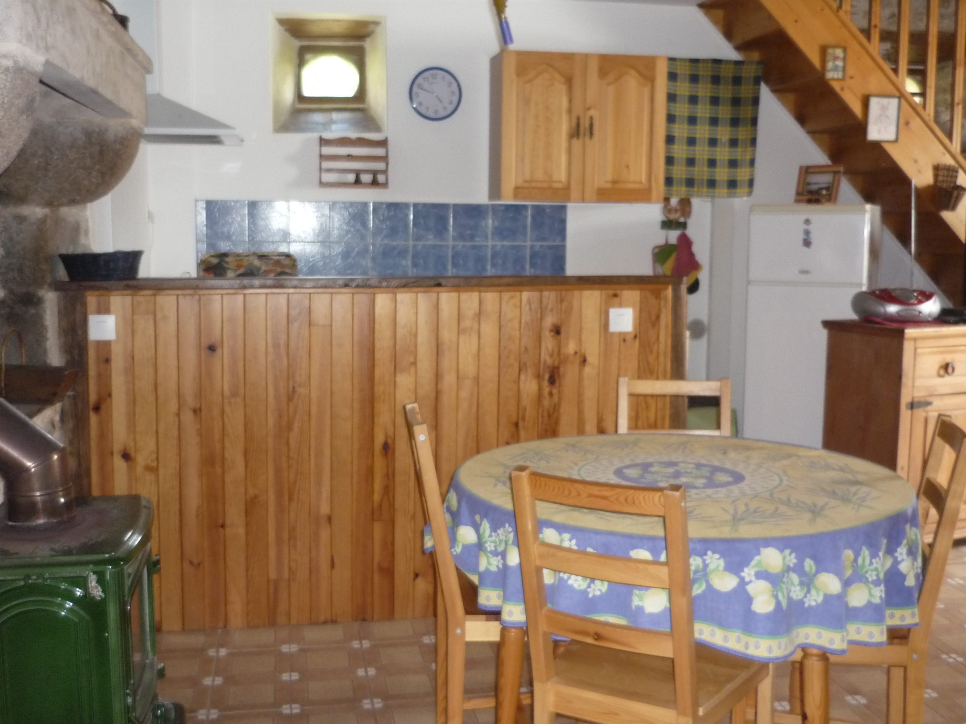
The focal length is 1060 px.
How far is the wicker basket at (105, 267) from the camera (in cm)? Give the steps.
Opposite edges: (58, 256), (142, 252)
Real size ≈ 28.4 cm
Apparent size = √((142 - 58)² + (256 - 252)²) = 84 px
Distance = focal length · real size / apparent size = 1060 · 28.4 / 84 = 358.4 cm
